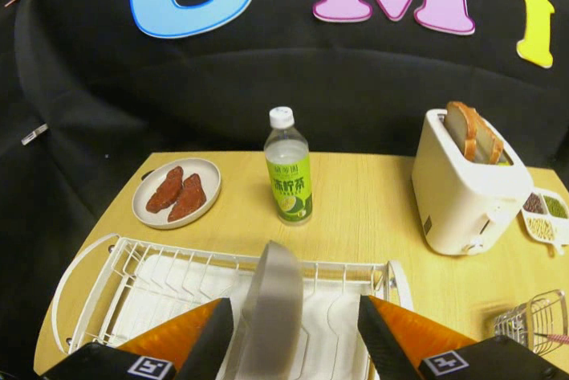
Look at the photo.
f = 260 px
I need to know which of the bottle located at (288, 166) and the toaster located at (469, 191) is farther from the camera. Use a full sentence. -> Comparing the bottle located at (288, 166) with the toaster located at (469, 191), the object at greater depth is the bottle.
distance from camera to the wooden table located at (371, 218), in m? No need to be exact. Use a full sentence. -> Measured from the camera, the wooden table located at (371, 218) is 0.43m away.
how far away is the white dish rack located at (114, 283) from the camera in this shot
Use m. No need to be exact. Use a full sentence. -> The white dish rack located at (114, 283) sits 0.35m from the camera.
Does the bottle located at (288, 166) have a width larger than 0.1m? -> no
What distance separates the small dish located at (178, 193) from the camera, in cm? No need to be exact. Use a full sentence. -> The estimated depth of the small dish located at (178, 193) from the camera is 48cm.
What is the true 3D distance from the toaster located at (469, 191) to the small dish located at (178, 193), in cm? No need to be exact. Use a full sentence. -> In the real scene, the toaster located at (469, 191) and the small dish located at (178, 193) are separated by 49cm, point to point.
